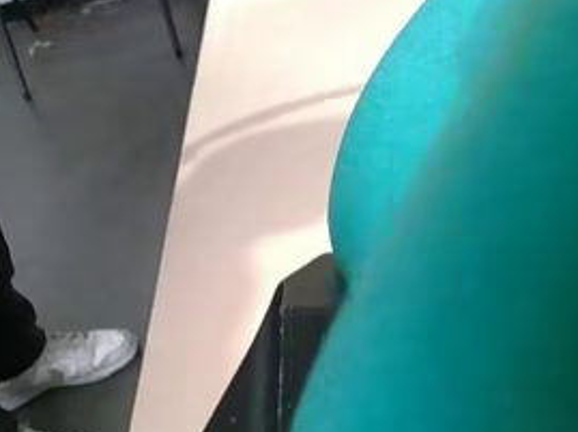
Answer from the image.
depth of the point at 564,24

The point at 564,24 sits about 47 mm away.

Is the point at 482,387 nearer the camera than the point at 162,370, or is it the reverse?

That's the point at 482,387.

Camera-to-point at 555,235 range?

That's 48 mm.

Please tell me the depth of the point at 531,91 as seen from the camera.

48 mm from the camera.

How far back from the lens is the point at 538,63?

Roughly 48 mm.

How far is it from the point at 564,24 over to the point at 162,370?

My estimate is 310 mm.

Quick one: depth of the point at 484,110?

Looks like 51 mm.

